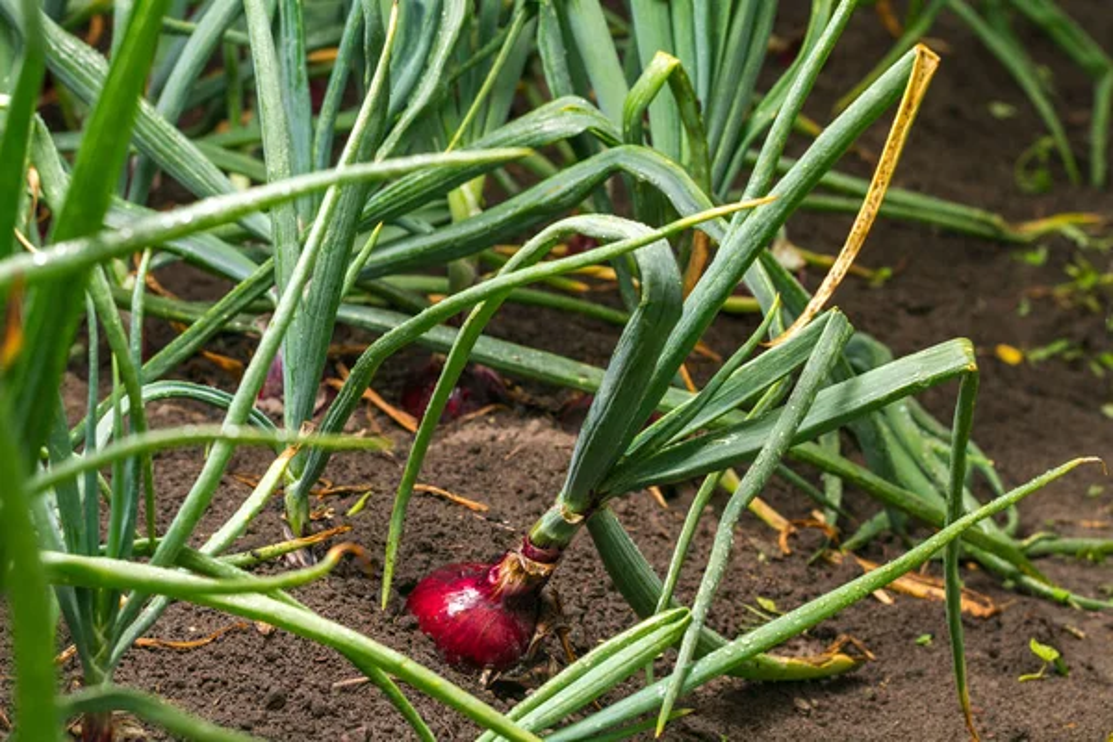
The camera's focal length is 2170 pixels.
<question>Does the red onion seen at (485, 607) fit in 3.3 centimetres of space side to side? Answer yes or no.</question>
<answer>No.</answer>
